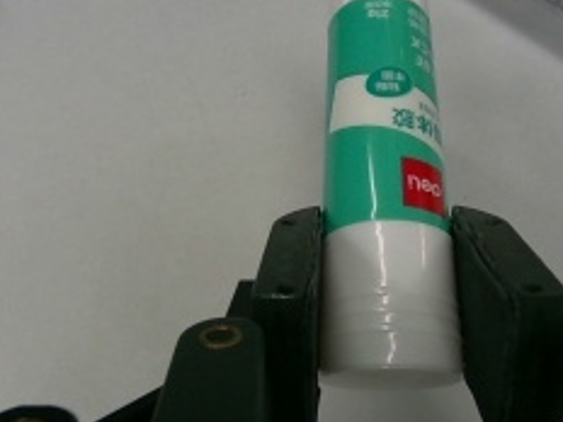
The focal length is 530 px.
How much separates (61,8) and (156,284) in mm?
136

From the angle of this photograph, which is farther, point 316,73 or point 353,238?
point 316,73

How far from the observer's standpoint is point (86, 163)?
0.627ft

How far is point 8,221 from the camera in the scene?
0.616 feet

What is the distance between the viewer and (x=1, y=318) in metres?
0.172

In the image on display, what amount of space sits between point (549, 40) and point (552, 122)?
0.033 meters

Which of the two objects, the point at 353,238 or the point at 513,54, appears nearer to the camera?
the point at 353,238

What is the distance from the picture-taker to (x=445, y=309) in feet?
0.246

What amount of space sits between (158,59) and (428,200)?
0.500ft

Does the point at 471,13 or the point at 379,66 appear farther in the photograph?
the point at 471,13

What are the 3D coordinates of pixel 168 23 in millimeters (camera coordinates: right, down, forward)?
(-43, -73, 212)

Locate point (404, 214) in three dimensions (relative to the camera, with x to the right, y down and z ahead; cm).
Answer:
(1.8, 0.1, 7.7)

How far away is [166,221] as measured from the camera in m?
0.173

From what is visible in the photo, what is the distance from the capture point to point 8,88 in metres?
0.216

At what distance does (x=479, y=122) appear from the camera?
16.1 centimetres

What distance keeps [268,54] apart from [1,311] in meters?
0.122

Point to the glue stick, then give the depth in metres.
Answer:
[387, 168], 0.080 metres

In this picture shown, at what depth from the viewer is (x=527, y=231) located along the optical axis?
0.470 ft
